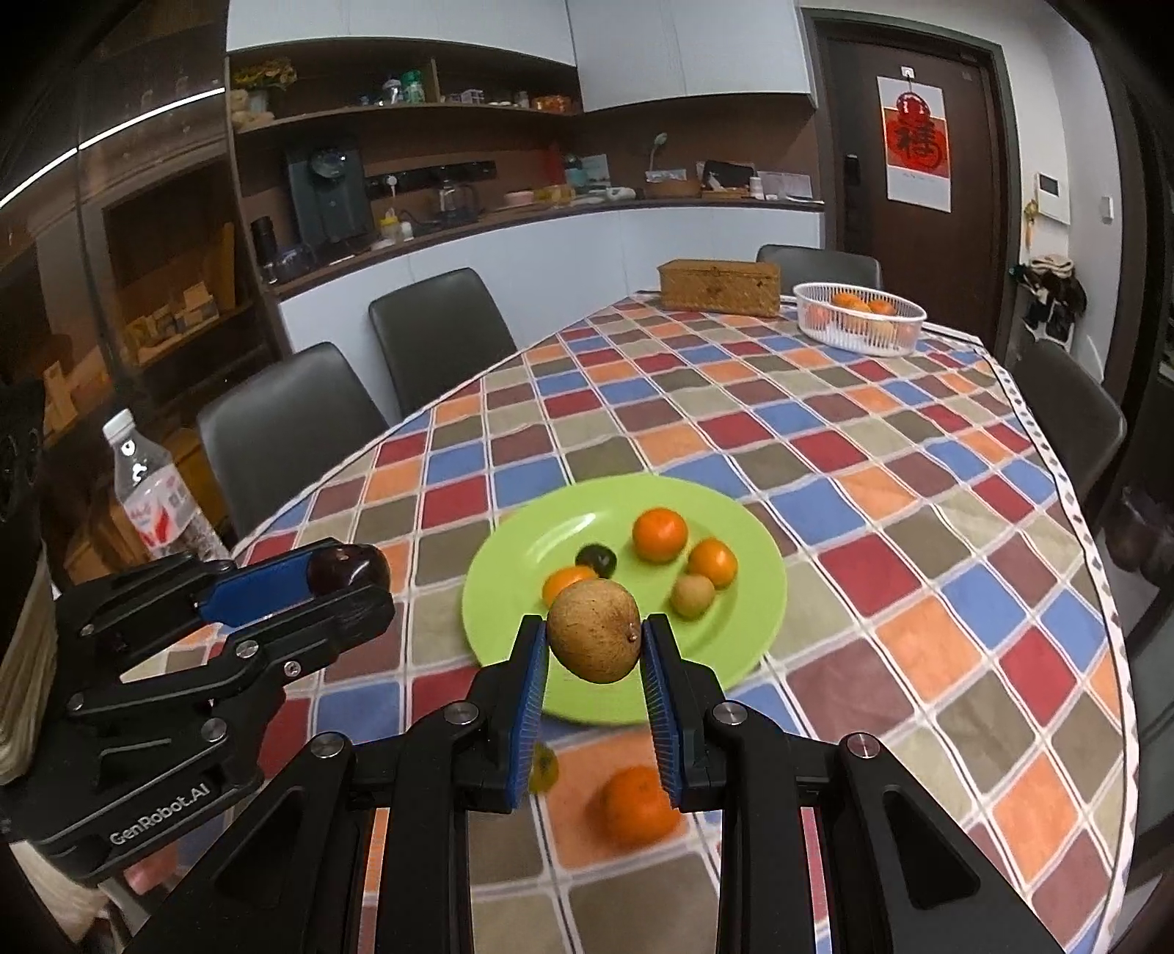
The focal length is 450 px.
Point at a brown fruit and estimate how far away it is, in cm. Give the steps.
Pixel: (593, 621)
Opposite edges: (593, 579), (593, 682)
Size in the image = 682 - 579 = 103 px
Physical size ≈ 2.7 cm
Depth = focal length · physical size / size in the image = 450 · 2.7 / 103 = 11.8 cm
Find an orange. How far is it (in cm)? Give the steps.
Pixel: (658, 531)
Opposite edges: (632, 535), (687, 535)
Size in the image = 687 - 632 = 55 px
Physical size ≈ 3.9 cm
Depth = focal length · physical size / size in the image = 450 · 3.9 / 55 = 31.9 cm
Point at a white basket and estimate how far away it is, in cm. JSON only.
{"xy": [882, 336], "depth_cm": 60.2}
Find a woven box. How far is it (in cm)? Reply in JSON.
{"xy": [690, 282], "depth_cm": 85.2}
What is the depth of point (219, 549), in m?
0.32
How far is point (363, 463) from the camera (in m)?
0.53
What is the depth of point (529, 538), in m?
0.35
